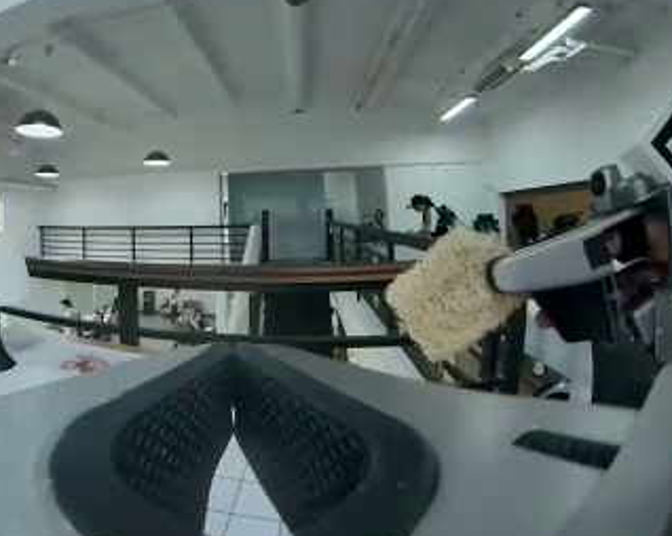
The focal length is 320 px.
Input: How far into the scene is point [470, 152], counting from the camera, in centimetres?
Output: 704.8 cm.
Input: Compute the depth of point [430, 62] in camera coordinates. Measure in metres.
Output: 4.544 m.
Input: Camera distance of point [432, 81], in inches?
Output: 209.6 in.
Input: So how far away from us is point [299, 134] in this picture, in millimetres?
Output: 6238 mm.
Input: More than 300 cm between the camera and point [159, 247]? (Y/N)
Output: Y.
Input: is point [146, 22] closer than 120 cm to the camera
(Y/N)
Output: N.
